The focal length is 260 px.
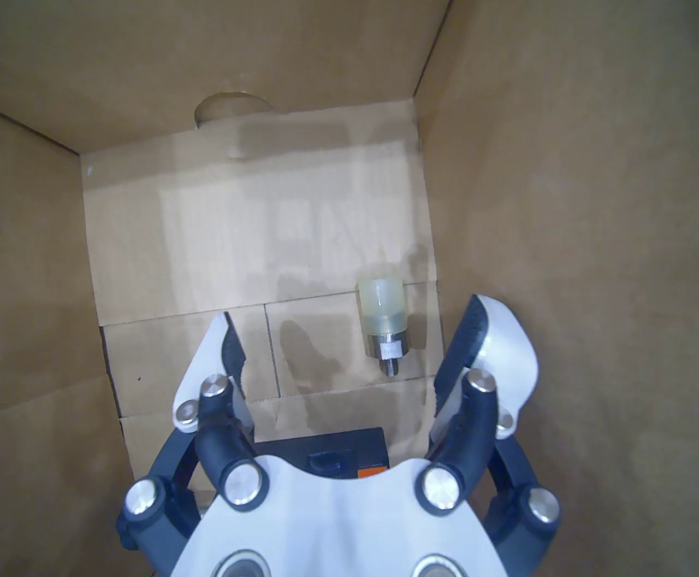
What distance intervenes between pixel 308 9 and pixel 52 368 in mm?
218

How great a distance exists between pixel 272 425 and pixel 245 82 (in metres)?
0.205

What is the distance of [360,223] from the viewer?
6.70 inches

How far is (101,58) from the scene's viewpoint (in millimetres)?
102

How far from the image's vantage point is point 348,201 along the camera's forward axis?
16.9 centimetres

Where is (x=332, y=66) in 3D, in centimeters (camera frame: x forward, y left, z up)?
(13.6, 0.7, 12.1)

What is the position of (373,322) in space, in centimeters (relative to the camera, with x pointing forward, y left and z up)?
(16.1, -1.7, -2.0)

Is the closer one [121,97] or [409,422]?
[121,97]

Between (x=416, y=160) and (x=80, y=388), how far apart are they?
24.9cm

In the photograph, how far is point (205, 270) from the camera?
0.548 feet

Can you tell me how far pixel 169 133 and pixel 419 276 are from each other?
18.7cm

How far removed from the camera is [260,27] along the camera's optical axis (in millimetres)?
107

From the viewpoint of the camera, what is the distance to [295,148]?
0.165m

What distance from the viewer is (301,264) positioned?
16.9 cm

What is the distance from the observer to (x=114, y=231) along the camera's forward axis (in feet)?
0.538
